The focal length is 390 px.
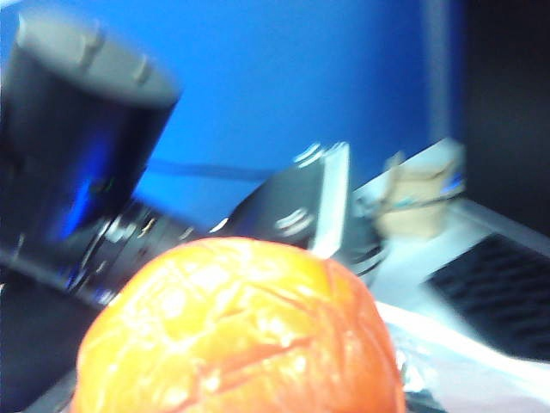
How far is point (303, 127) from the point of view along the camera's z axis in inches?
23.04

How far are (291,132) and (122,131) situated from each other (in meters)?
0.438

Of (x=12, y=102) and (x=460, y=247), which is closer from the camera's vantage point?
(x=12, y=102)

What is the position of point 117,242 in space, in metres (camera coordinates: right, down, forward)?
(-0.075, 0.017, 0.180)

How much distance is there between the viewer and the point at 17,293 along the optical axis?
0.185 m

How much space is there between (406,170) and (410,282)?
0.716 ft

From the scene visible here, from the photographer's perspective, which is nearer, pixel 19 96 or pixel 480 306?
pixel 19 96

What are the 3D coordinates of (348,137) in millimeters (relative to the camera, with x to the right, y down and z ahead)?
(111, -110, 634)

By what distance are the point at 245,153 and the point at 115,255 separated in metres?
0.399

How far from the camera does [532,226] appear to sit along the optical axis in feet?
1.157

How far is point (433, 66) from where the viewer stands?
63.7 cm

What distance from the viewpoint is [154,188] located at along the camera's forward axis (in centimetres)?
53.2

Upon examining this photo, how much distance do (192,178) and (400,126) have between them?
0.368 meters

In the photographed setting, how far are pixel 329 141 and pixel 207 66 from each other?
230 mm

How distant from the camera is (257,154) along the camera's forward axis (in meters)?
0.573

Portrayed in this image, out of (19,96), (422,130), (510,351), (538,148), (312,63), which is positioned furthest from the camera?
(422,130)

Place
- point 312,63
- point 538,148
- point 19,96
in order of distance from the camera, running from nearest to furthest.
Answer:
point 19,96, point 538,148, point 312,63

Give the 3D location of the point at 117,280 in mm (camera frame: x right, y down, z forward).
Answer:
(-74, 35, 179)

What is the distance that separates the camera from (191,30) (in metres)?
0.445

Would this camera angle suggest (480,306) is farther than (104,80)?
Yes

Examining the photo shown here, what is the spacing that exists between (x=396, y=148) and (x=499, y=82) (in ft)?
1.325

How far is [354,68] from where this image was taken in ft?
1.878

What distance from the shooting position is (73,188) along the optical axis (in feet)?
0.518
